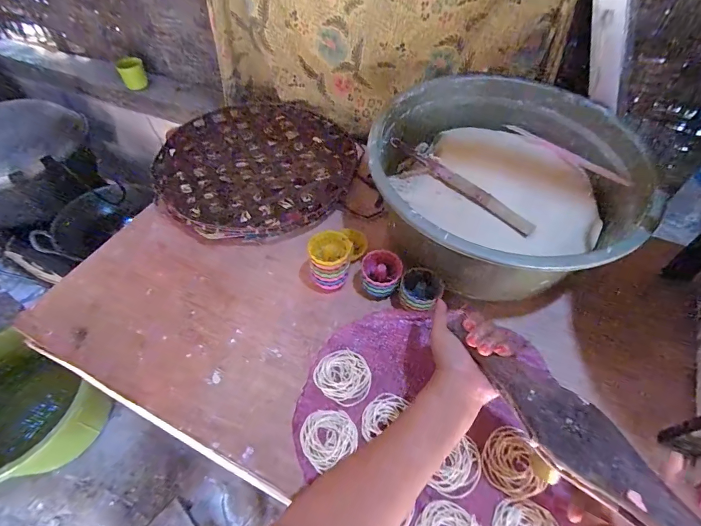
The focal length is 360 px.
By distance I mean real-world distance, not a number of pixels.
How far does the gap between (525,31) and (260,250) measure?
0.58 meters

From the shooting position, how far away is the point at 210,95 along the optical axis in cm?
123.0

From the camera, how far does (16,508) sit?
1.26 metres

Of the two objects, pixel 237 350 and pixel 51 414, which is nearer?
pixel 237 350

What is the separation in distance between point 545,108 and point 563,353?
1.462ft

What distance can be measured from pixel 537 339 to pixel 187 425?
514 millimetres

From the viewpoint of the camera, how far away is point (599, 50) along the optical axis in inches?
23.32

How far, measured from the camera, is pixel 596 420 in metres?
0.34

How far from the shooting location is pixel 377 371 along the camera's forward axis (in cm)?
52.3

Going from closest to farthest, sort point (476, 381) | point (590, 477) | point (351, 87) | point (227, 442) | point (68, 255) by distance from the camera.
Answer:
1. point (590, 477)
2. point (476, 381)
3. point (227, 442)
4. point (351, 87)
5. point (68, 255)

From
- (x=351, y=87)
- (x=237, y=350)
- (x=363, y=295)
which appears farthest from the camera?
(x=351, y=87)

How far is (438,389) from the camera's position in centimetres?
40.7

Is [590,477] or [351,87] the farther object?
[351,87]

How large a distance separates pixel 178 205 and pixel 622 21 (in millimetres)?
795

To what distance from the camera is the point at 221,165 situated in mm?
746

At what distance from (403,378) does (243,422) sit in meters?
0.22

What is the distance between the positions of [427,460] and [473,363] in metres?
0.11

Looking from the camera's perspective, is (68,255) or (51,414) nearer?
(68,255)

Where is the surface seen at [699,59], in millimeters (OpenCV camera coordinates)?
(603, -352, 630)

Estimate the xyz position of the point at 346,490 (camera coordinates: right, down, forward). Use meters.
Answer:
(-0.004, 0.229, 0.366)

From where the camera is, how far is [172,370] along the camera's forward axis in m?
0.52

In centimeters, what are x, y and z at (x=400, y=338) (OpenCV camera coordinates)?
(7.6, 11.4, 55.1)

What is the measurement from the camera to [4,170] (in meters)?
1.04
